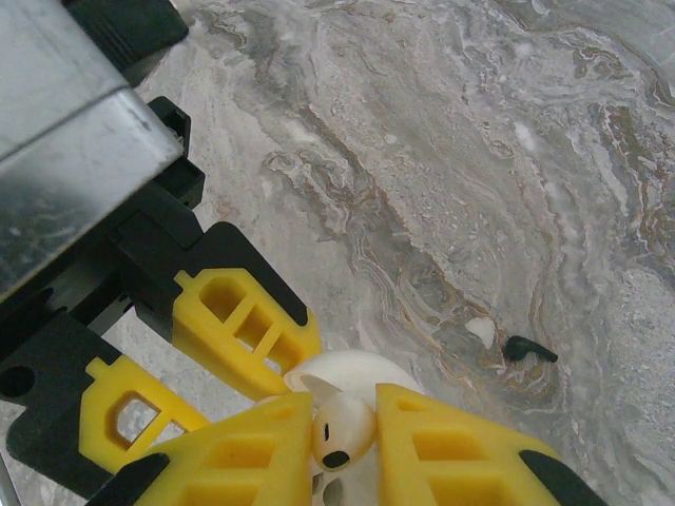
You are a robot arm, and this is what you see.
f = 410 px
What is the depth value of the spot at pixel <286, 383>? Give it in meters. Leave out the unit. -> 0.110
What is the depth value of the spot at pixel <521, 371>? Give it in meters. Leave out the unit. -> 0.266
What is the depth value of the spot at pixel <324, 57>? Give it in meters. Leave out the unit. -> 0.413
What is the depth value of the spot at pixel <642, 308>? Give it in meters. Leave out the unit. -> 0.279
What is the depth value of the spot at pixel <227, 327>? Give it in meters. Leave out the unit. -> 0.110
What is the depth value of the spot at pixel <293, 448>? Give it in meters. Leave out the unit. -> 0.066
